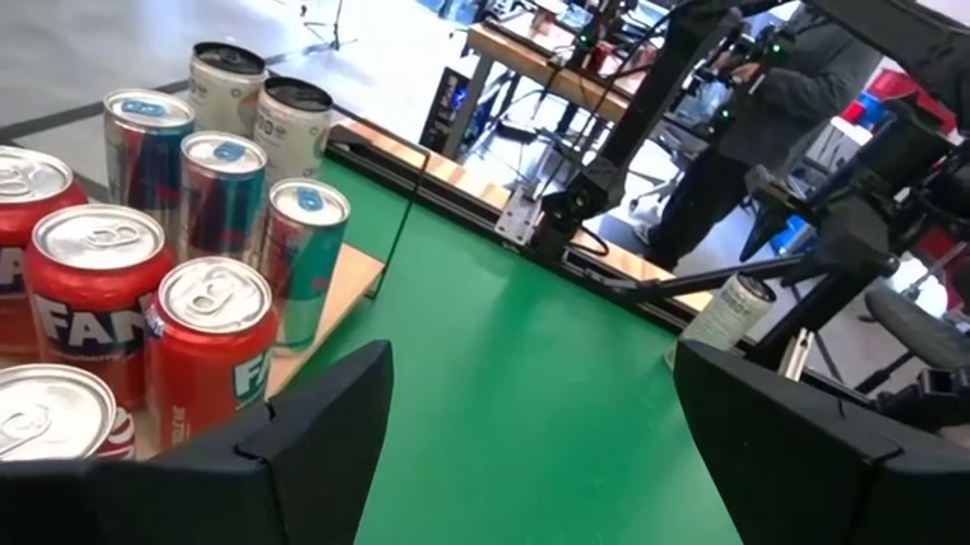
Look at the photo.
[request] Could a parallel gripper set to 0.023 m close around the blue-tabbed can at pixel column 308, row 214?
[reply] No
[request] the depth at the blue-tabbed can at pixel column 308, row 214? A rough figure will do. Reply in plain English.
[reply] Roughly 0.32 m.
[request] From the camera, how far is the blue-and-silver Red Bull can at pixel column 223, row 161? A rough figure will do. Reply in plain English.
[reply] Roughly 0.33 m.
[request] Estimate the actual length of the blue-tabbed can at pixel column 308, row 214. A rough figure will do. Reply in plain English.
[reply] close to 0.13 m
